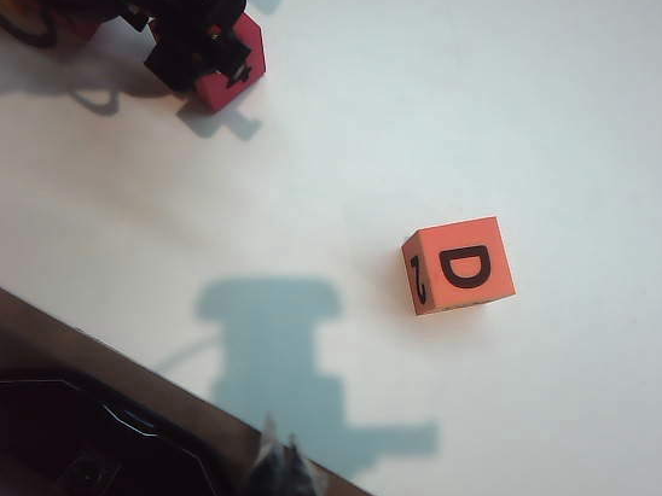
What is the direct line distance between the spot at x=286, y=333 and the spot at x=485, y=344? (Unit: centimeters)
13.7 centimeters.
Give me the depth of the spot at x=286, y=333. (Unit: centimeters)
36.9 centimeters.
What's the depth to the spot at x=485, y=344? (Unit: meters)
0.380 meters.
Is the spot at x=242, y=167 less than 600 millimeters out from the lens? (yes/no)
Yes.
